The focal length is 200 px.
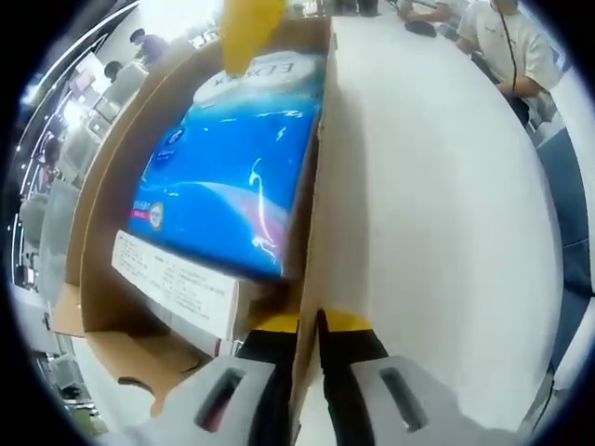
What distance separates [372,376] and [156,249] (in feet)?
0.390

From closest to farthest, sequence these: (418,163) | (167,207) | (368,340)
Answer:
(368,340), (167,207), (418,163)

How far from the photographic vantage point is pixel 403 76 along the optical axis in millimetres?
183

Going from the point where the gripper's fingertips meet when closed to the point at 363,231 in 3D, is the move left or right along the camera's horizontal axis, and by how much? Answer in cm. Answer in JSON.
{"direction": "right", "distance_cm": 4.3}

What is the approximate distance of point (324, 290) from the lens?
0.427 feet

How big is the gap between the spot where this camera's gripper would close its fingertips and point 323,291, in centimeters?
1.6

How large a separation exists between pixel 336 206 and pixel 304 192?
5.2cm

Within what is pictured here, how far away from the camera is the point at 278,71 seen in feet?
0.384

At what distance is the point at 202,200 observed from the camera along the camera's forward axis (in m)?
0.093

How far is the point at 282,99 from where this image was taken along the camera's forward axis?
0.111m

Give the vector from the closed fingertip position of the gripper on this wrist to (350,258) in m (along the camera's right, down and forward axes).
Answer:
(0.033, -0.028, 0.011)

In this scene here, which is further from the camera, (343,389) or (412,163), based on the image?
(412,163)

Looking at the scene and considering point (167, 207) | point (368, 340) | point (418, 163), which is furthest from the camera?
point (418, 163)

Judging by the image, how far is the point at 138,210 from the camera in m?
0.103

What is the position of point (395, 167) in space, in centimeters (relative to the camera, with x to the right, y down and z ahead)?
(7.4, -4.9, 14.9)

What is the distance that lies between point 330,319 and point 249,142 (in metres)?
0.105

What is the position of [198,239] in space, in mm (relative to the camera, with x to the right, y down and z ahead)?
(-54, 6, 88)

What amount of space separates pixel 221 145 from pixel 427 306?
175 mm

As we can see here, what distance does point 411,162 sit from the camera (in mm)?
148

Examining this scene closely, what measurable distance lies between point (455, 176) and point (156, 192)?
0.783 ft

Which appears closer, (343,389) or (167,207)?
(343,389)

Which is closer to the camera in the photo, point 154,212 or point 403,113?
point 154,212

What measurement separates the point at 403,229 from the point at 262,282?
4.18 inches

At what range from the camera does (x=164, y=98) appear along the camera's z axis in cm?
12.7

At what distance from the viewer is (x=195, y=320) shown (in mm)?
72

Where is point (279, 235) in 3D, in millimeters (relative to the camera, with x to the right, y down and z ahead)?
(-12, 4, 85)

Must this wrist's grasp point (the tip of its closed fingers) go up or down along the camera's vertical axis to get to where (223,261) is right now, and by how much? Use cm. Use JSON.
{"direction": "up", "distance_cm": 3.4}
